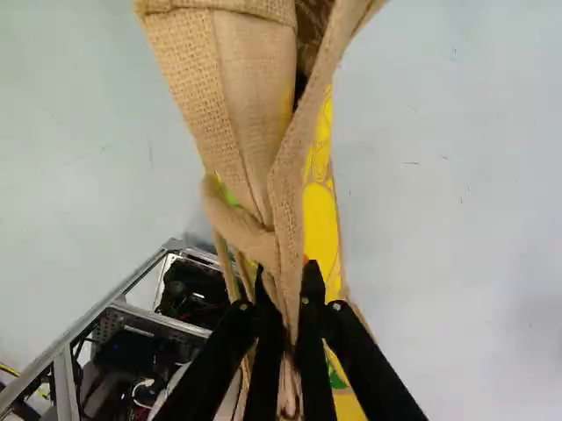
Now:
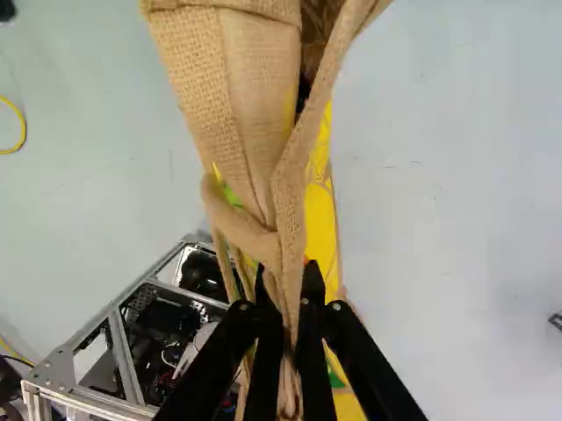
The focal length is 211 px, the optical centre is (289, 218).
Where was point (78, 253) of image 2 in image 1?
[50, 257]
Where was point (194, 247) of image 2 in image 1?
[178, 255]
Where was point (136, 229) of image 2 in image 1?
[112, 231]
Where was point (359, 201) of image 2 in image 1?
[371, 201]
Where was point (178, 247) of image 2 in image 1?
[158, 256]
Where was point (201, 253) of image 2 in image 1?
[186, 262]
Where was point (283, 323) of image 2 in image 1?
on the gripper
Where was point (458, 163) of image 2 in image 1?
[488, 158]
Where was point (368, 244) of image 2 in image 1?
[379, 250]
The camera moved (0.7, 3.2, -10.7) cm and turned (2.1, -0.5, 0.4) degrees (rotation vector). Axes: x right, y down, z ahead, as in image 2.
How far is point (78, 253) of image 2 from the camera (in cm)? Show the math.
Match in image 1: (50, 257)
Lens distortion: too large to triangulate
Depth ≈ 82.6 cm
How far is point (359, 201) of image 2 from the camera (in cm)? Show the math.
Match in image 1: (371, 201)
Lens distortion: small
With the camera's turn undone = (371, 201) rotated by (-2.1, 0.5, -0.4) degrees = (373, 208)
Disparity in x = 373 − 359 = 14 px
Pixels from centre = 373 − 289 = 84 px
Depth = (focal length × move right − pixels from centre × move ahead) ÷ disparity = (211 × 0.7 − 84 × (-10.7)) ÷ 14 = (147.7 − (-898.8)) ÷ 14 = 1046.5 ÷ 14 = 74.8 cm
